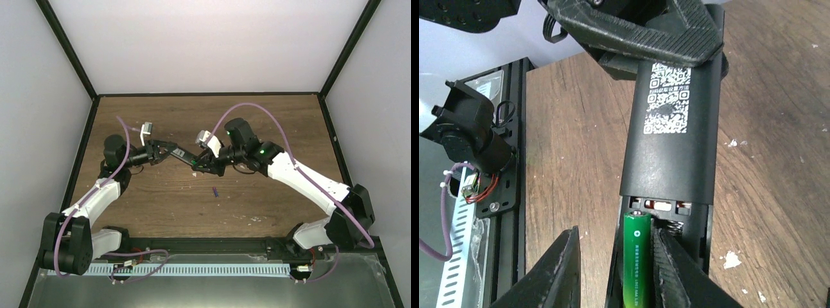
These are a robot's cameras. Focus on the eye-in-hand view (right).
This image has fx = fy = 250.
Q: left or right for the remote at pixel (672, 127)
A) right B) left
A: A
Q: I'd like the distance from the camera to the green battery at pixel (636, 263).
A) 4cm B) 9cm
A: B
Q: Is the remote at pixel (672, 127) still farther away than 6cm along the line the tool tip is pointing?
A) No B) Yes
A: A
